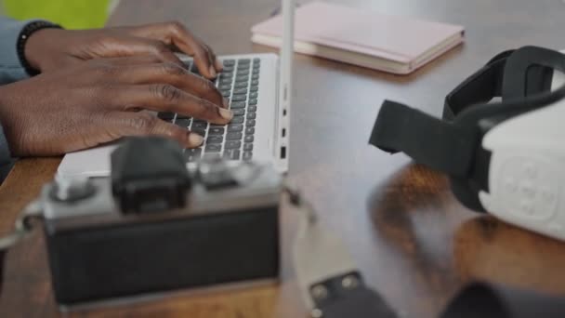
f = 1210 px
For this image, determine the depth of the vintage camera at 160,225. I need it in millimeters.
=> 694 millimeters.
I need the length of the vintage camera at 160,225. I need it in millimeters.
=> 133 millimeters.
